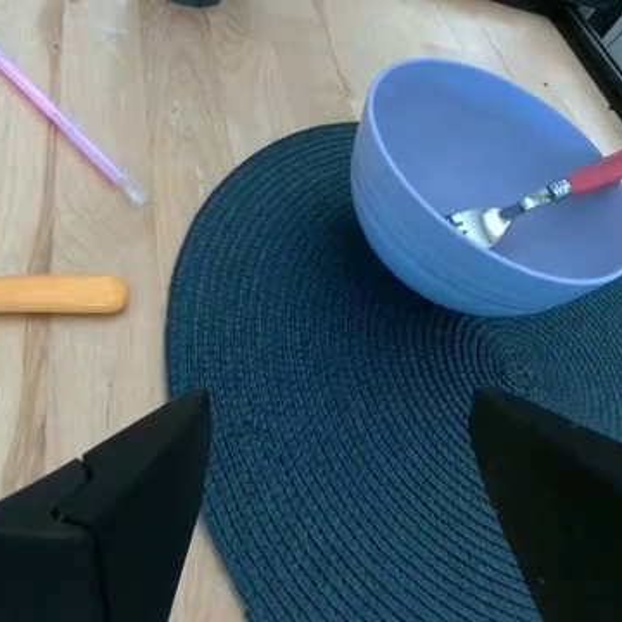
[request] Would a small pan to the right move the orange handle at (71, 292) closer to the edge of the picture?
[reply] yes
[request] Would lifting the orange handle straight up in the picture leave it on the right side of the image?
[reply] no
